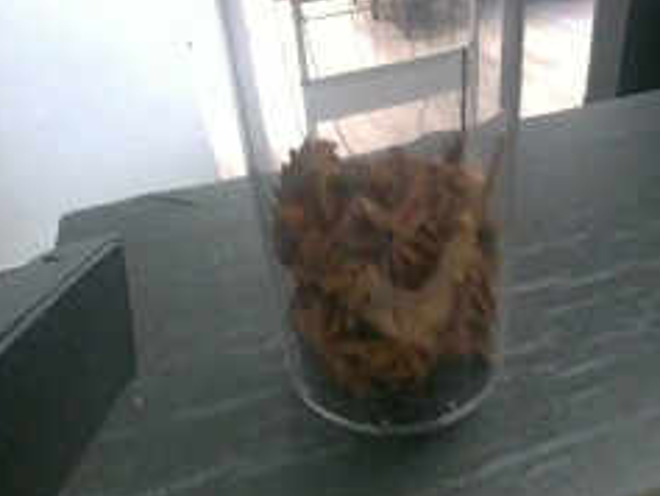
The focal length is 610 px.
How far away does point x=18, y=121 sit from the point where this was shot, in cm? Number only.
132.6

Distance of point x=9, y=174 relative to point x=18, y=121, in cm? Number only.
12.4

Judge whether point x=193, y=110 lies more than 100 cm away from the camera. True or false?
true

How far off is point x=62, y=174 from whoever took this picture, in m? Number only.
1.422

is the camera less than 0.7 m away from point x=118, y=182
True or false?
false

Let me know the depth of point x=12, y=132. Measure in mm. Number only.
1332

